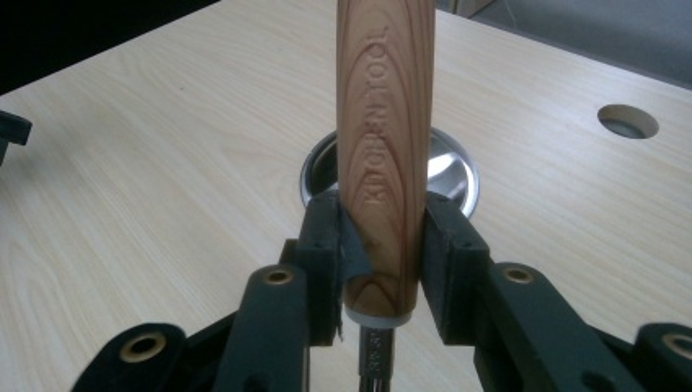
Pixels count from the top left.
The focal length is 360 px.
### is the camera less than 4.4 cm away from the wooden handle at column 384, row 139
True or false? It may not be in the frame, in which case answer "absent".
false

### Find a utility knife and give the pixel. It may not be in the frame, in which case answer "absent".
absent

